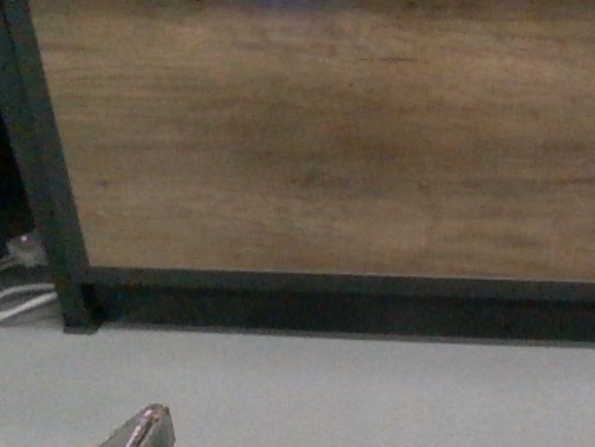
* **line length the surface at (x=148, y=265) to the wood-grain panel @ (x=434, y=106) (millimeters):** 464
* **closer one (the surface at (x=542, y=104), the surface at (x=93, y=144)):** surface at (x=542, y=104)
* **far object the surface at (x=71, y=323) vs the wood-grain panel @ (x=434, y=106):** surface at (x=71, y=323)
